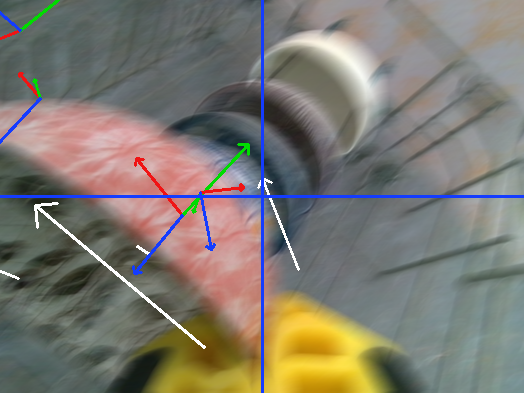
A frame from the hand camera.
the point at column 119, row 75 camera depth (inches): 13
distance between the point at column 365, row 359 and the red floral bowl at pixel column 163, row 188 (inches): 2
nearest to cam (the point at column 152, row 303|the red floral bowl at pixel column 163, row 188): red floral bowl at pixel column 163, row 188
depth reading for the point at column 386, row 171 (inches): 16
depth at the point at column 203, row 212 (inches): 3
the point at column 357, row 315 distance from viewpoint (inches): 12
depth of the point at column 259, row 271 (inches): 3
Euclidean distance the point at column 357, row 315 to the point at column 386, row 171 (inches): 8
